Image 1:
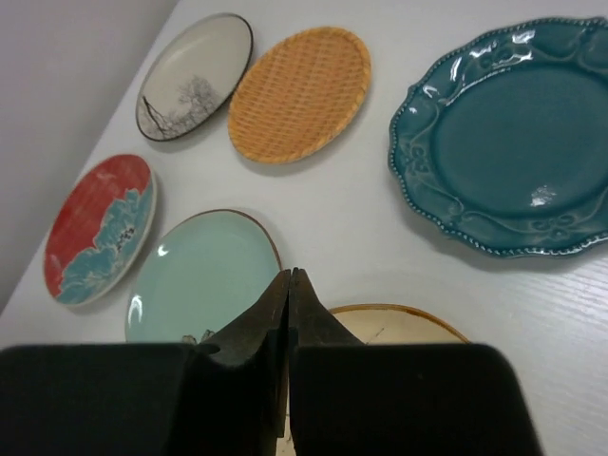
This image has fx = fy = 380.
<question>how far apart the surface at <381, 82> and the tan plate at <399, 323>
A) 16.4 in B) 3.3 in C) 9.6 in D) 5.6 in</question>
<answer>C) 9.6 in</answer>
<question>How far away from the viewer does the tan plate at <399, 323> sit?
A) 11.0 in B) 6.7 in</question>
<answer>A) 11.0 in</answer>
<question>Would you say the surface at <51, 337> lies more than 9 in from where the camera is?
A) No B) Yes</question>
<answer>B) Yes</answer>
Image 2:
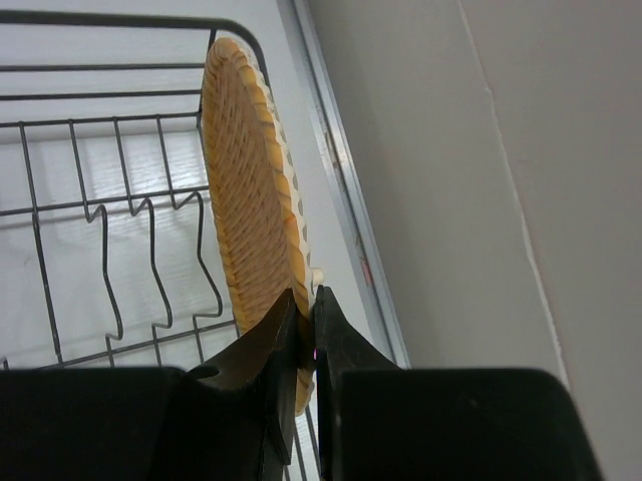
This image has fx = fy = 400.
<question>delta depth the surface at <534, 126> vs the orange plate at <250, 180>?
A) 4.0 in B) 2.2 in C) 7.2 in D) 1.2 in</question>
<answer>B) 2.2 in</answer>
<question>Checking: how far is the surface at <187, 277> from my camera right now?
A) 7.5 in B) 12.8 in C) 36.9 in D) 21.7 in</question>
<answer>B) 12.8 in</answer>
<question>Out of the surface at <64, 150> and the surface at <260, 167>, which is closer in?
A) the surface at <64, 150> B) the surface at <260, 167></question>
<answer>B) the surface at <260, 167></answer>
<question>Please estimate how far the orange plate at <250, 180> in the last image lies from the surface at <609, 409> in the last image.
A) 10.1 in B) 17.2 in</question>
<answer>A) 10.1 in</answer>
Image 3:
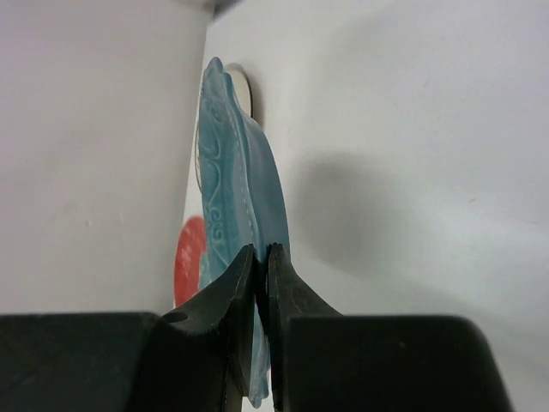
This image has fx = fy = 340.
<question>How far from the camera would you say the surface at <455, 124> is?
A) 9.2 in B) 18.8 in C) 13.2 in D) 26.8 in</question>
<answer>A) 9.2 in</answer>
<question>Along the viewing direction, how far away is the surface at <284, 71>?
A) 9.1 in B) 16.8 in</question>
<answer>B) 16.8 in</answer>
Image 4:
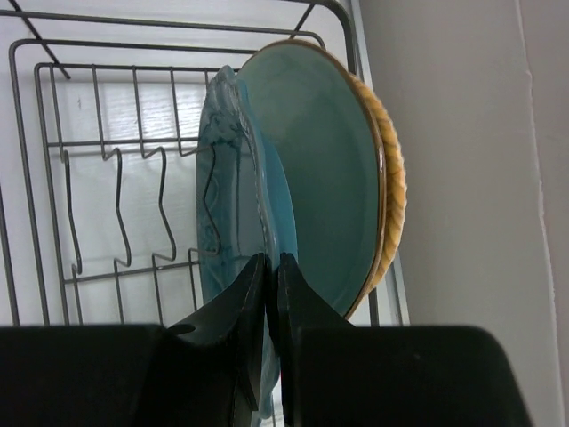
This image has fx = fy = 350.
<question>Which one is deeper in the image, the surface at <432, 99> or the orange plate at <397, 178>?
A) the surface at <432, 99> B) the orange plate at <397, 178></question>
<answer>A) the surface at <432, 99></answer>
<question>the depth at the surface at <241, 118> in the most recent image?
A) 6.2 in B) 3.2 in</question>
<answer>A) 6.2 in</answer>
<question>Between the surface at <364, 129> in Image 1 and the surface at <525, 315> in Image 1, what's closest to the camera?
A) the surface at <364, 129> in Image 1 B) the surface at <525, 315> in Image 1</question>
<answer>B) the surface at <525, 315> in Image 1</answer>
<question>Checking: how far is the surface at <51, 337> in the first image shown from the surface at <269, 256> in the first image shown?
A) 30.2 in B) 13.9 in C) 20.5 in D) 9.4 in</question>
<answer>B) 13.9 in</answer>
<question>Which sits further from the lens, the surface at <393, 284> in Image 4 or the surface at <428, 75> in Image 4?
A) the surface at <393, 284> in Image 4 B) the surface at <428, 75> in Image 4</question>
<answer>A) the surface at <393, 284> in Image 4</answer>
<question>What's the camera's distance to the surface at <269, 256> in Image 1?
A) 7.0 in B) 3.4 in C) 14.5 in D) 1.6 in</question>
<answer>C) 14.5 in</answer>
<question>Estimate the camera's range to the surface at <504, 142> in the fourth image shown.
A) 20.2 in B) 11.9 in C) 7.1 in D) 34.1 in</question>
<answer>B) 11.9 in</answer>
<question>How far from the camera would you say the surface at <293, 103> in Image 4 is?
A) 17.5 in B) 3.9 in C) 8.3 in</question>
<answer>C) 8.3 in</answer>
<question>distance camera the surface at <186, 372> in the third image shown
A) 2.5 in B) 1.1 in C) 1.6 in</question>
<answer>C) 1.6 in</answer>
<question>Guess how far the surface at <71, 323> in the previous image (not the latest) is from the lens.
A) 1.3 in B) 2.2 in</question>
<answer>A) 1.3 in</answer>
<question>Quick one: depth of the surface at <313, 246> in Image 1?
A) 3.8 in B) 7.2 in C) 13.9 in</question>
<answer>C) 13.9 in</answer>
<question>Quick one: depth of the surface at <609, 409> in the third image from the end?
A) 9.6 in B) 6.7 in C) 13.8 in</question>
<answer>A) 9.6 in</answer>
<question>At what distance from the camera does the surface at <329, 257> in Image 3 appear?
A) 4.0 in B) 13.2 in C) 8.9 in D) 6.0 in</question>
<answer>B) 13.2 in</answer>
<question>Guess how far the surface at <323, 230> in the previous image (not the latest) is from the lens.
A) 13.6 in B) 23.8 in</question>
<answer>A) 13.6 in</answer>
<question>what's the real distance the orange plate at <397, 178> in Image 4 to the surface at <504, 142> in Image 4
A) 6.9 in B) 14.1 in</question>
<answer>A) 6.9 in</answer>
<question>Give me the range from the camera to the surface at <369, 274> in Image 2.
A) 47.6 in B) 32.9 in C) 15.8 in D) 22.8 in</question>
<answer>C) 15.8 in</answer>
